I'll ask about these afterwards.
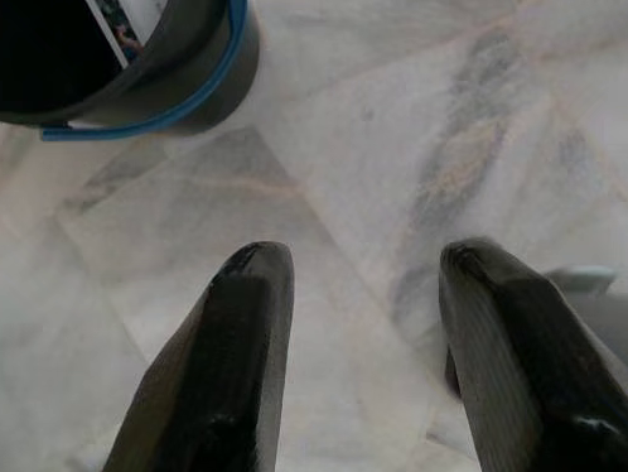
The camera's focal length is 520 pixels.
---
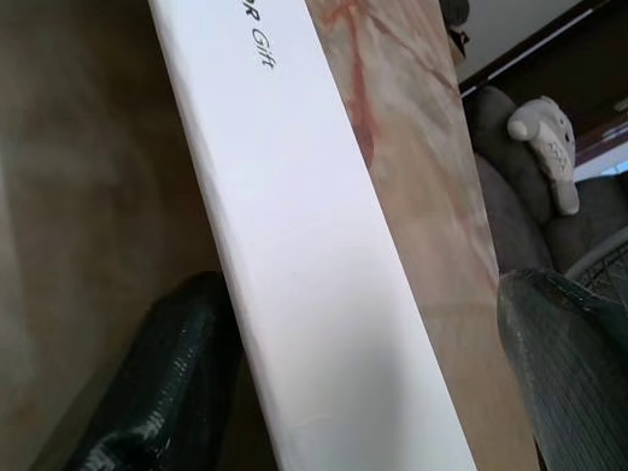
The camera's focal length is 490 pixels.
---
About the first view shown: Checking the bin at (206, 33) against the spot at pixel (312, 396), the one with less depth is the bin at (206, 33).
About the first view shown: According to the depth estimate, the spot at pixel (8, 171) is 80.5cm from the camera.
